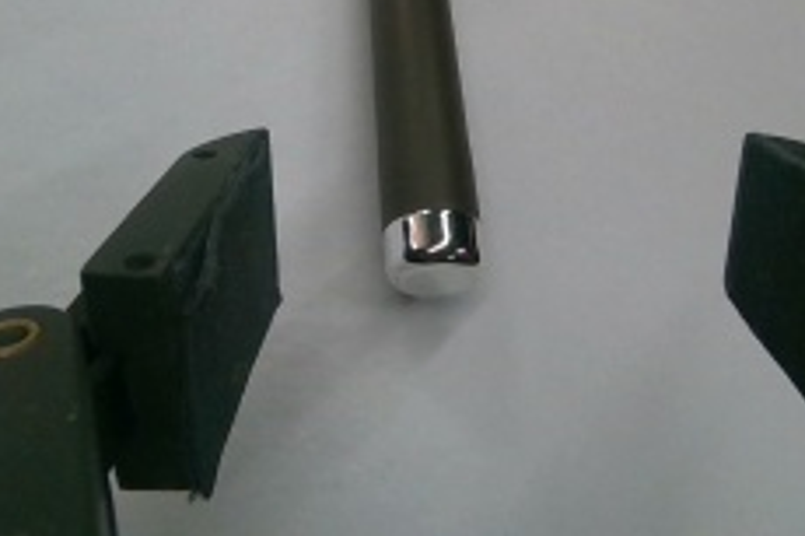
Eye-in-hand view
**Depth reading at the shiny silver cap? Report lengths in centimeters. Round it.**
14 cm

